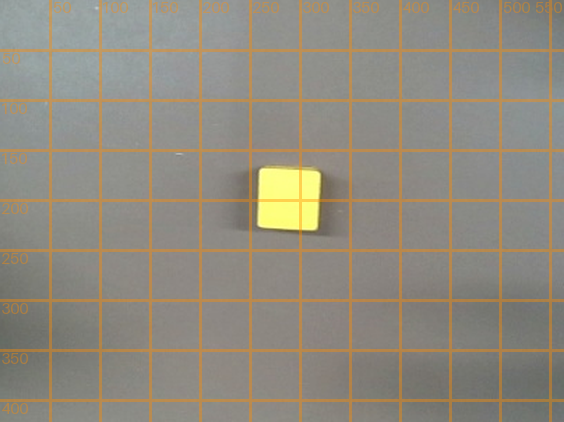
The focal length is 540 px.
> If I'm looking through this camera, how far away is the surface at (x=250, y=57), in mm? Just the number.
478
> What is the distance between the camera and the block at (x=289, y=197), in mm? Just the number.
441
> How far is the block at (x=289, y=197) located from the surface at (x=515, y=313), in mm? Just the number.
239
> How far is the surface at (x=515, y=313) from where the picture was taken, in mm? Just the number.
495
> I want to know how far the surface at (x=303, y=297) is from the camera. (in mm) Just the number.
502
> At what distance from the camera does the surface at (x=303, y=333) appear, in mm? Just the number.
507
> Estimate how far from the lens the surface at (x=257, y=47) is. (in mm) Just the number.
476
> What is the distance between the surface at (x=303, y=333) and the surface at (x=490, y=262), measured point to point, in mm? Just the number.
181
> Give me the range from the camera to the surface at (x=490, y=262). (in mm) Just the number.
490
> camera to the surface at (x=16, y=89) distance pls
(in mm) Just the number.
490
